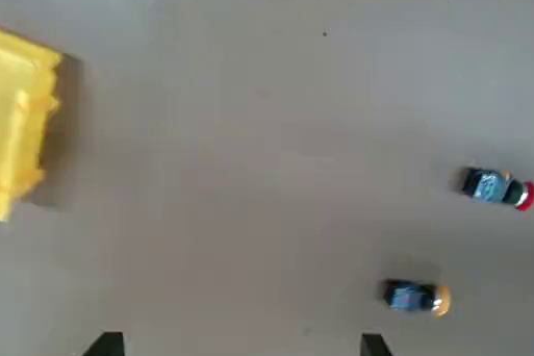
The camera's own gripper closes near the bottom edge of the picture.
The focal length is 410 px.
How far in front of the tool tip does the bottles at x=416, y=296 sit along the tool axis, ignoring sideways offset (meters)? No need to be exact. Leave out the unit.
0.38
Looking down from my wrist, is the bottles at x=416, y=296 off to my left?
nope
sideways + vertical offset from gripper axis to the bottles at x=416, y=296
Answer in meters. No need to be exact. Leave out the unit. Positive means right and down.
0.20, 0.11
